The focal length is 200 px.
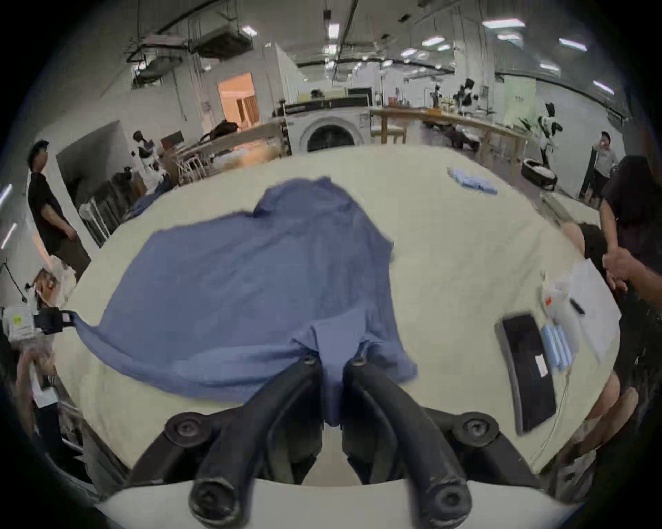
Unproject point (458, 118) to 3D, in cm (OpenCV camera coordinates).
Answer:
(98.0, -112.9, 101.4)

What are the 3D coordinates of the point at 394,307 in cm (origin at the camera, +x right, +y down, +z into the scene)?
(8.2, 5.5, 23.9)

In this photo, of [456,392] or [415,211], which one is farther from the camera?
[415,211]

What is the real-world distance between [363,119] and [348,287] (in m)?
1.353

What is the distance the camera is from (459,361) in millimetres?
176

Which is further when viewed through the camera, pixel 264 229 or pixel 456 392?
pixel 264 229

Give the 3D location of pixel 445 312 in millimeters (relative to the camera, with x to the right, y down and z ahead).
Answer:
(149, 62, 222)

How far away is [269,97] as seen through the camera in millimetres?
4158

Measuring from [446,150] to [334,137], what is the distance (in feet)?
2.600

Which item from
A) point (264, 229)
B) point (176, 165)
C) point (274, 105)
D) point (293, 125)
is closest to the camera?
point (264, 229)

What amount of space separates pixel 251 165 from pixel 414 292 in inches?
37.92

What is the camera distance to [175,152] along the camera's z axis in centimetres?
317.0

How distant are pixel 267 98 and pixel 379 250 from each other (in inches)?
255.36

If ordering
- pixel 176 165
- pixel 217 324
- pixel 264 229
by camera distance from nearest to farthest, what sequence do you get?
pixel 217 324 → pixel 264 229 → pixel 176 165

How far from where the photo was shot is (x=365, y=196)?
44.9 centimetres

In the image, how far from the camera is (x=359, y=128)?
3.814 ft

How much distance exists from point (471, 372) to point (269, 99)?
21.887ft

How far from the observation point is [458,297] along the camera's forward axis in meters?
0.232

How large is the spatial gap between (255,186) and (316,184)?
0.922 ft

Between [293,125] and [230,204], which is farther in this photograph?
[293,125]

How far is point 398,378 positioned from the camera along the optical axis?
14.4 cm

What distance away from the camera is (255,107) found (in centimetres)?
452.7

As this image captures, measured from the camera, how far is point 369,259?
283mm
